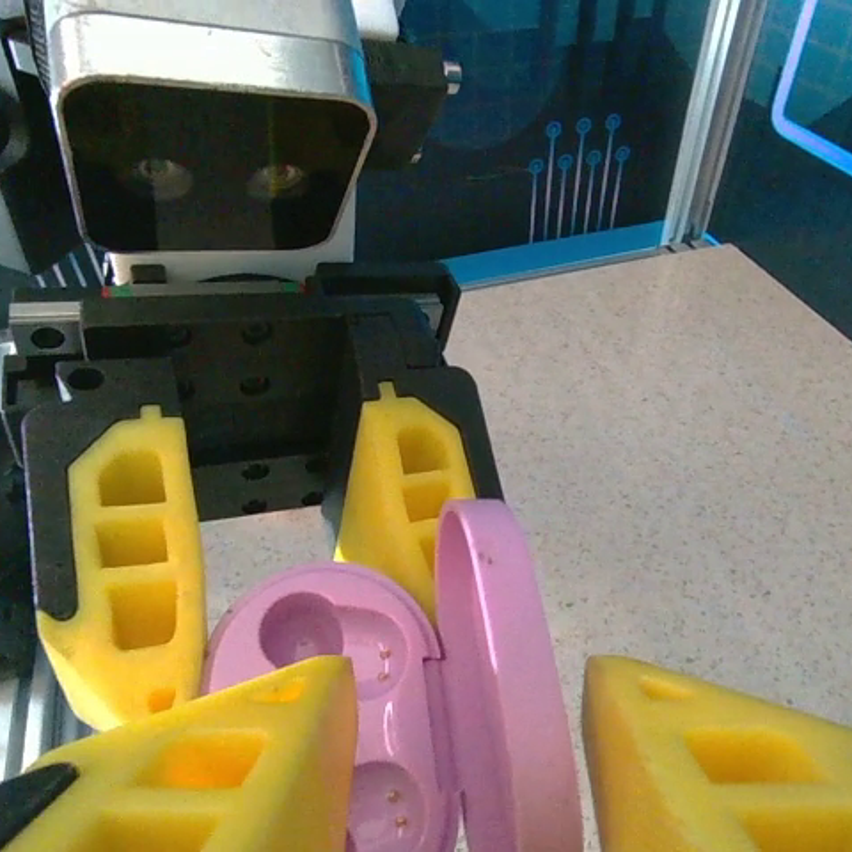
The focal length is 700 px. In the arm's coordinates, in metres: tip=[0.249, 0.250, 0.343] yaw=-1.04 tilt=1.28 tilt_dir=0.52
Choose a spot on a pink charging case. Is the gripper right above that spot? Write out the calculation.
Pink charging case: pixel (462, 714)
Where the gripper would land: (469, 691)
Error right in the picture ≈ -0.001 m
Error up in the picture ≈ 0.005 m, ignoring height (the point only appears below the landing spot because of the viewpoint)
Picture right, in the arm's axes = (cos(yaw), sin(yaw)) = (cos(-1.04), sin(-1.04)) = (0.506, -0.862)
Picture up, in the arm's axes = (-sin(yaw), cos(yaw)) = (0.862, 0.506)
Move = error right · picture right + error up · picture up = -0.001 · (0.506, -0.862) + 0.005 · (0.862, 0.506) = (0.004, 0.003) m
New position = tip + move = (0.249, 0.250) + (0.004, 0.003) = (0.253, 0.253) m
Length of the move = √(0.004² + 0.003²) = 0.005 m
Lined up (within 0.02 m)? 0.005 < 0.02, so yes
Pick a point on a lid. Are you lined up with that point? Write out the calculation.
Lid: pixel (510, 726)
Where the gripper would land: (469, 691)
Error right in the picture ≈ 0.004 m
Error up in the picture ≈ -0.009 m
Picture right, in the arm's axes = (cos(yaw), sin(yaw)) = (cos(-1.04), sin(-1.04)) = (0.506, -0.862)
Picture up, in the arm's axes = (-sin(yaw), cos(yaw)) = (0.862, 0.506)
Move = error right · picture right + error up · picture up = 0.004 · (0.506, -0.862) + (-0.009) · (0.862, 0.506) = (-0.006, -0.008) m
New position = tip + move = (0.249, 0.250) + (-0.006, -0.008) = (0.243, 0.242) m
Length of the move = √((-0.006)² + (-0.008)²) = 0.010 m
Lined up (within 0.02 m)? 0.010 < 0.02, so yes
